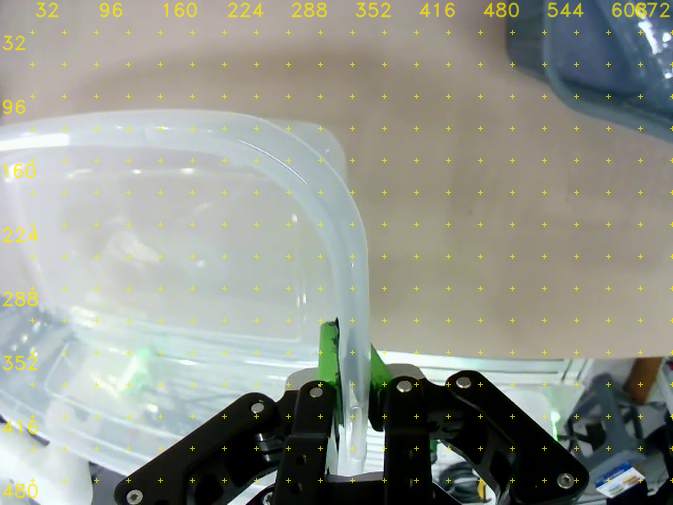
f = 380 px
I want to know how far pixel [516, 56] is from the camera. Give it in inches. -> Depth: 8.8 inches.
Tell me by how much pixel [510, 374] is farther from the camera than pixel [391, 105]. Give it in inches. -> That's about 10.7 inches.
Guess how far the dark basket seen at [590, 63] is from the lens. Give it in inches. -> That's 8.3 inches.
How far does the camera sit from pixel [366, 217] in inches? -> Depth: 12.3 inches.
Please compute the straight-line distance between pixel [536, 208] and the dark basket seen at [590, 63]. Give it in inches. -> Approximately 5.0 inches.
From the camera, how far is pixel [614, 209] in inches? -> About 10.3 inches.
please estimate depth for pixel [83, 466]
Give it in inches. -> Close to 20.2 inches.
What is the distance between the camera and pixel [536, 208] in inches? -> Estimated at 11.0 inches.
